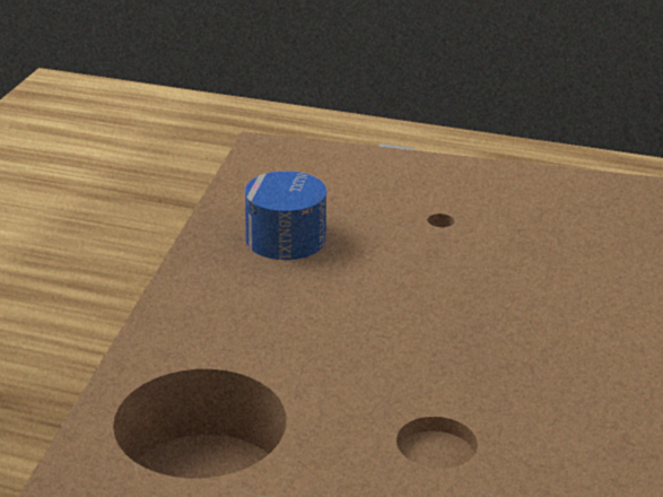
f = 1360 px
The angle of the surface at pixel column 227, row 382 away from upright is 0 degrees.
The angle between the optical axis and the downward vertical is 58 degrees.
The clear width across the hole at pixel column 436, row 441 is 0.019 metres.
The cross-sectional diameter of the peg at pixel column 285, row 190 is 0.023 metres.
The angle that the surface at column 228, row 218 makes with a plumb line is 90 degrees.
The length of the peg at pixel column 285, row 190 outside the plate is 0.016 metres.
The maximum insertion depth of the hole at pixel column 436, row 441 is 0.004 metres.
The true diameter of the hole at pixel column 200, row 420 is 0.041 metres.
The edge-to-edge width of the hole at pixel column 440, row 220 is 0.008 metres.
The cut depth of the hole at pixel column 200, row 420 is 0.021 metres.
